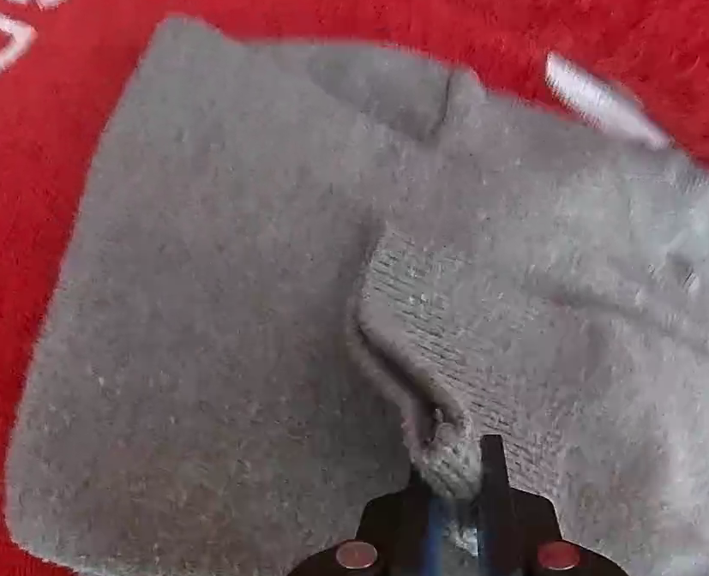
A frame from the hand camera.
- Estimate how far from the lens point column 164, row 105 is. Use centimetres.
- roughly 14 centimetres
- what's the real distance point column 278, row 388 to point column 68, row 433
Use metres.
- roughly 0.05 metres
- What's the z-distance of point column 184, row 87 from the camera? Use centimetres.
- roughly 14 centimetres
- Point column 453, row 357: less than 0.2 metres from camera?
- yes
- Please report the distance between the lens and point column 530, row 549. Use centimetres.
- roughly 8 centimetres
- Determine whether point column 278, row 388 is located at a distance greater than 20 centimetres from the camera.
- no
